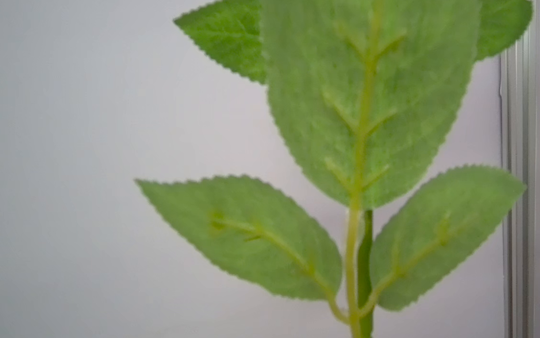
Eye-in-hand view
estimated depth of pixel [25, 70] (cm):
38.8
estimated depth of pixel [204, 297] (cm):
40.8
estimated depth of pixel [87, 255] (cm):
40.7
estimated depth of pixel [5, 246] (cm):
40.9
estimated depth of pixel [62, 109] (cm):
39.0
estimated depth of pixel [199, 294] (cm):
40.7
pixel [232, 66] distance from lens (cm):
8.7
